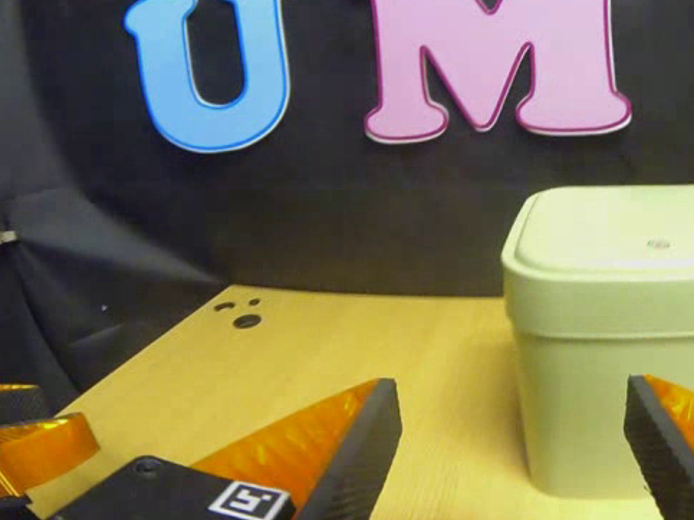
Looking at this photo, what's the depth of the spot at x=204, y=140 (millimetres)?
~697 mm
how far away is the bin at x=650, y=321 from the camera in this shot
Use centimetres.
~22 cm
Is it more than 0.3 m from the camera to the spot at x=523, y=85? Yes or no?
yes
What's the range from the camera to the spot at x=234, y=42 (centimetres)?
~59 cm
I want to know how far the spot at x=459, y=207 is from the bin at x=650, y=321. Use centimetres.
~44 cm
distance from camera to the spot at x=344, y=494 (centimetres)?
~10 cm
